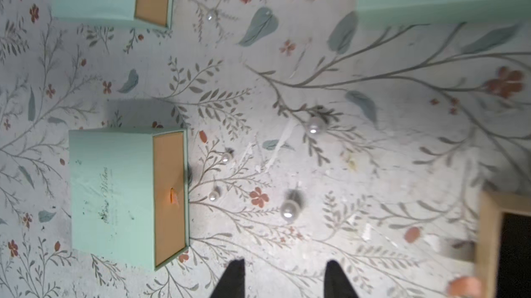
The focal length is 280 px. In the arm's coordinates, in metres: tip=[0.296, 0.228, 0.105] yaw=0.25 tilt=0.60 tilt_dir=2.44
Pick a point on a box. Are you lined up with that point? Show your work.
Box: at (129, 186)
Spot straight below the gripper: (343, 201)
Gap right in the image ≈ -0.148 m
Gap up in the image ≈ 0.004 m
Image right, in the arm's axes = (cos(yaw), sin(yaw)) = (cos(0.25), sin(0.25)) = (0.969, 0.247)
Image up, in the arm's axes = (-sin(yaw), cos(yaw)) = (-0.247, 0.969)
Move = gap right · image right + gap up · image up = -0.148 · (0.969, 0.247) + 0.004 · (-0.247, 0.969) = (-0.144, -0.033) m
Goal = tip + move = (0.296, 0.228) + (-0.144, -0.033) = (0.152, 0.195) m
Length of the move = √((-0.144)² + (-0.033)²) = 0.148 m
Lined up (within 0.02 m)? 0.148 ≥ 0.02, so no
